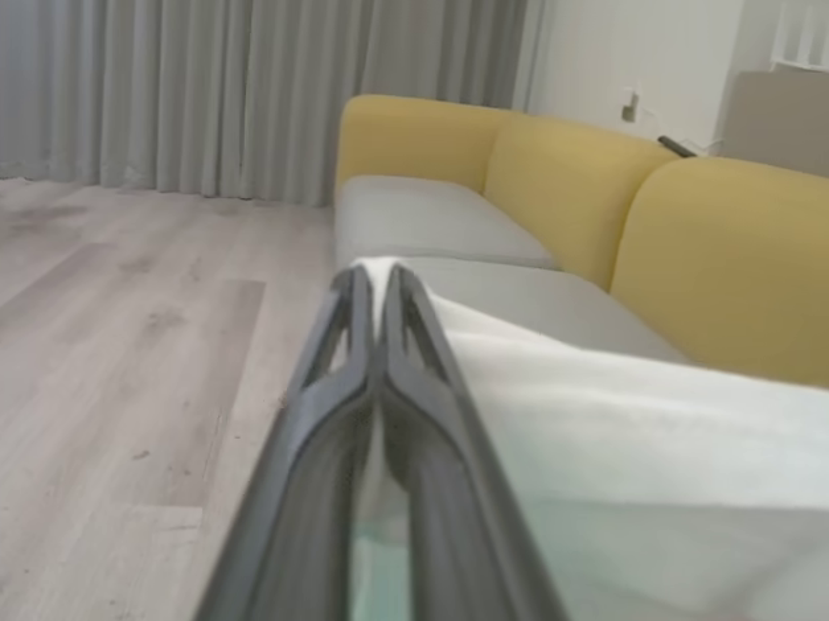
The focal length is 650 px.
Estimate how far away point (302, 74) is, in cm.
346.5
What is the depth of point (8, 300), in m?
1.874
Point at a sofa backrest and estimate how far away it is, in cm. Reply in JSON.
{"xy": [815, 282], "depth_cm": 94.1}
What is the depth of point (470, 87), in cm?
356.2
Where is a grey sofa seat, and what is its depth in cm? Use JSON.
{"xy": [545, 301], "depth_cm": 128.9}
